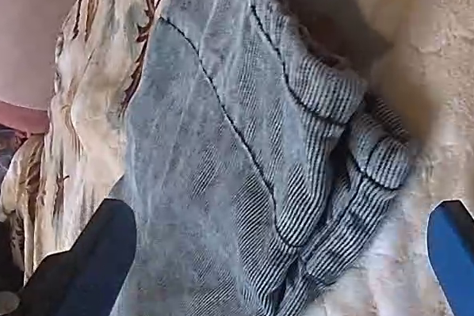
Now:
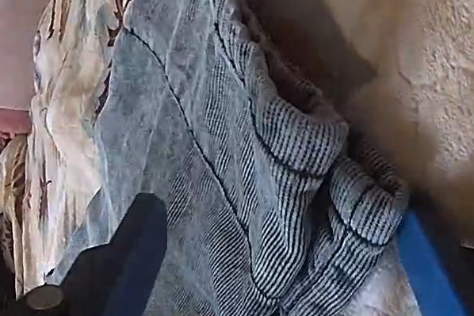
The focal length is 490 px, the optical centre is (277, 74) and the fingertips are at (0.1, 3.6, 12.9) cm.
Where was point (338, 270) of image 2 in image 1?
[354, 216]
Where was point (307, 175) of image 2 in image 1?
[331, 121]
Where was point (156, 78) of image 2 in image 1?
[189, 63]
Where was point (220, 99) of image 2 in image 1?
[253, 73]
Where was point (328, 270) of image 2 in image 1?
[345, 217]
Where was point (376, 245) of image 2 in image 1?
[389, 189]
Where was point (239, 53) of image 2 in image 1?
[275, 26]
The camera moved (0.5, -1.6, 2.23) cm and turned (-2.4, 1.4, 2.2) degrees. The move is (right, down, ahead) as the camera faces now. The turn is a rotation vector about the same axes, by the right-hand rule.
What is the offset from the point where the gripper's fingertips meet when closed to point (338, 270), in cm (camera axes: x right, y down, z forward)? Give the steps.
Match in image 1: (354, 216)
Lens distortion: too large to triangulate
Depth by eye ≈ 12.2 cm
Right of the camera ≈ 1.6 cm
Down from the camera ≈ 5.2 cm
Offset = (right, down, depth) - fingertips = (1.6, 5.2, 12.2) - (0.1, 3.6, 12.9) = (1.5, 1.6, -0.7) cm
Between the fingers? maybe
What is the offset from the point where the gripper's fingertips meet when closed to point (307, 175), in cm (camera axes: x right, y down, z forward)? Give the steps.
Match in image 1: (331, 121)
Lens distortion: small
With the camera's turn undone = (331, 121) rotated by (2.4, -1.4, -2.2) degrees = (320, 98)
Shift in y = 98 - 175 = -77 px
Pixels from centre = 98 - 74 = 24 px
Depth = (focal length × move down - pixels from centre × move ahead) / shift = (490 × (-1.6) - 24 × 2.23) / (-77) = (-784 - 53.52) / (-77) = -837.52 / (-77) = 10.9 cm
Right of the camera = (x - centre x) × depth / focal length = (307 - 277) × 10.9 / 490 = 0.7 cm
Down from the camera = (y - centre y) × depth / focal length = (175 - 74) × 10.9 / 490 = 2.2 cm
Offset = (right, down, depth) - fingertips = (0.7, 2.2, 10.9) - (0.1, 3.6, 12.9) = (0.6, -1.4, -2.0) cm
Between the fingers? no
